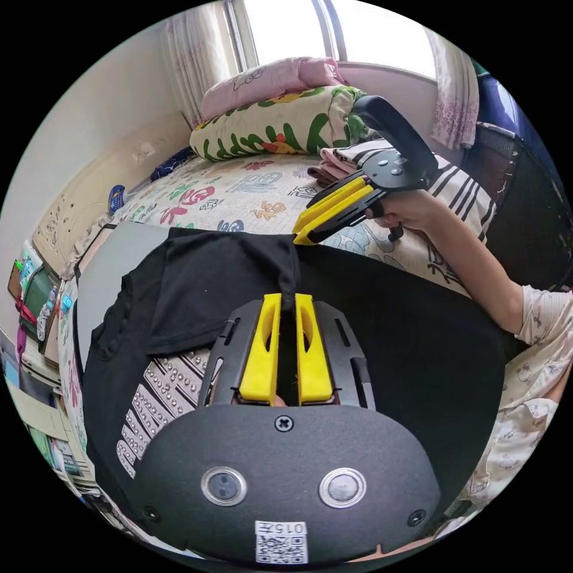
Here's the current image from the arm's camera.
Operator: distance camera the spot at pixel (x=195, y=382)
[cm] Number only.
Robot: 30.9
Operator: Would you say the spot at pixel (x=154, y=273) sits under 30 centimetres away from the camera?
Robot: Nope
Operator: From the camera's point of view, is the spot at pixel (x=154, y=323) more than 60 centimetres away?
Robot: Nope
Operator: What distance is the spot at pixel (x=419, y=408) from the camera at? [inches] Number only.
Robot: 9.1
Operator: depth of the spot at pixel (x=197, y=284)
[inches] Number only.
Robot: 17.4
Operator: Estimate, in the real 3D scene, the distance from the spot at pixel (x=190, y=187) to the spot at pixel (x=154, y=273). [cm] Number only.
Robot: 87.8
